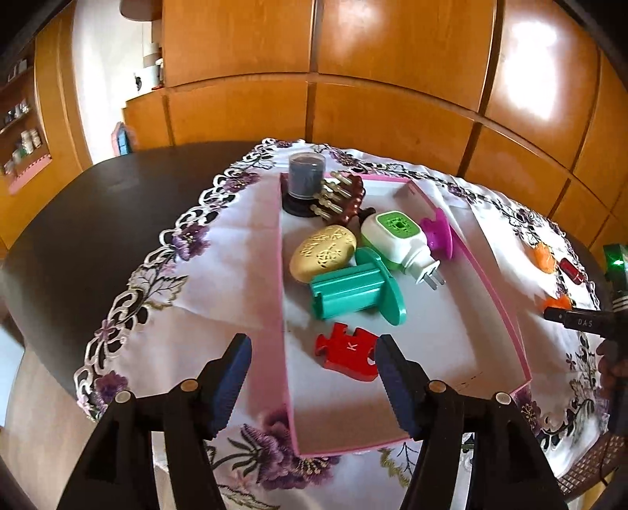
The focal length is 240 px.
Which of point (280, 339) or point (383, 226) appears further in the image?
point (383, 226)

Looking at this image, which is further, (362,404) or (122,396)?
(362,404)

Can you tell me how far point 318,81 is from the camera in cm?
38.8

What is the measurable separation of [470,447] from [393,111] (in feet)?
1.867

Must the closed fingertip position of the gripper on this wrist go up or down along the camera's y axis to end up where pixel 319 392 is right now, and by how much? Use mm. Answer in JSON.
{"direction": "down", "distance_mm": 45}

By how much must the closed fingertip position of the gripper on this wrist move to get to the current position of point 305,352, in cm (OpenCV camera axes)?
(-0.5, 2.1, 3.8)

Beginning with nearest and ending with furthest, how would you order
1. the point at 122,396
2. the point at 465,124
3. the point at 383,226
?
1. the point at 122,396
2. the point at 383,226
3. the point at 465,124

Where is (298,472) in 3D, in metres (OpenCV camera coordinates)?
(-0.009, 0.125, 0.115)

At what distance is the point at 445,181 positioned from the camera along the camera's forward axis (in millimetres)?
405

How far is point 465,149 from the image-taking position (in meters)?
0.431

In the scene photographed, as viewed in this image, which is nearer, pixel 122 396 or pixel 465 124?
pixel 122 396

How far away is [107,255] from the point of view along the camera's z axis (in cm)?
22.8

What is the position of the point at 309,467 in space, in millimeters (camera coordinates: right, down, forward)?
(-2, 123, 117)

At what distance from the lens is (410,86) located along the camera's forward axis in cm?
35.9

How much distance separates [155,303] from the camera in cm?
18.9

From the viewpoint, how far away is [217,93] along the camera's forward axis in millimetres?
418

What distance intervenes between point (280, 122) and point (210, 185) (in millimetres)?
266

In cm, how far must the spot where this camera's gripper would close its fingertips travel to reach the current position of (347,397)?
5.7

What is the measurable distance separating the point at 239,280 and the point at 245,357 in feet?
0.386

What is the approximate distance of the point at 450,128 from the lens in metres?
0.406

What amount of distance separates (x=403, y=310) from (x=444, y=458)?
4.98 inches

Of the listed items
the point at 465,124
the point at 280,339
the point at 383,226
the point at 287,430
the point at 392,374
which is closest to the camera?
the point at 392,374

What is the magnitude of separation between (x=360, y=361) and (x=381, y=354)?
0.050 meters

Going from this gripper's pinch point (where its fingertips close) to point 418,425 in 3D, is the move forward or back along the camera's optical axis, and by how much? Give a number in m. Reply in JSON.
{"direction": "back", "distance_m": 0.069}

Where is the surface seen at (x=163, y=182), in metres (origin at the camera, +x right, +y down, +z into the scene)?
(-0.266, -0.166, 0.351)

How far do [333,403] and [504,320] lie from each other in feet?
0.536

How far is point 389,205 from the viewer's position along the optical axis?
30.6 cm
